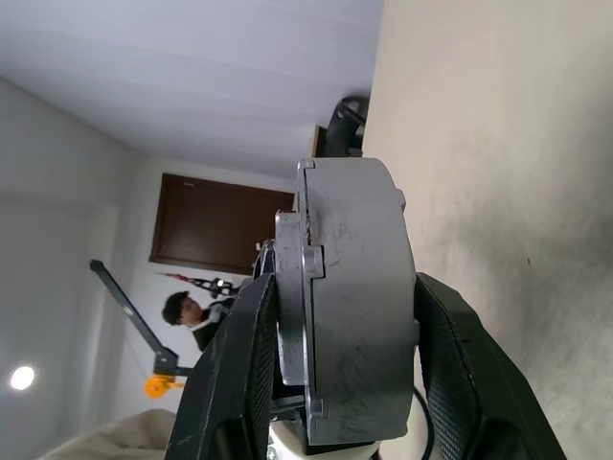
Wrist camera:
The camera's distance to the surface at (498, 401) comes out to 2.5 inches.
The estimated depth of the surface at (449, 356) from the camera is 2.9 inches.
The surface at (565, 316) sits 5.9 inches from the camera.
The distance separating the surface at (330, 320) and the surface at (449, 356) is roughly 1.0 inches.
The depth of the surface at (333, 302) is 3.3 inches.
